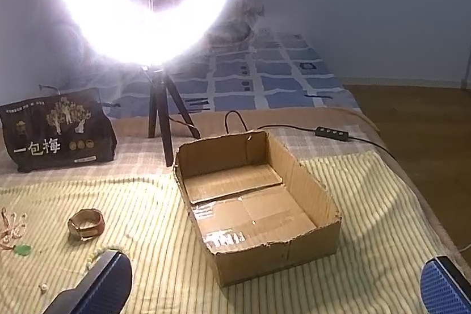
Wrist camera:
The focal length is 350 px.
- To slide the black snack bag at [67, 129] to the horizontal centre of the photo, which way should it move, right or left?
- Right.
- In a list sorted by increasing x-coordinate, would an object exactly at the image centre come after or before the black snack bag at [67, 129]?
- After.
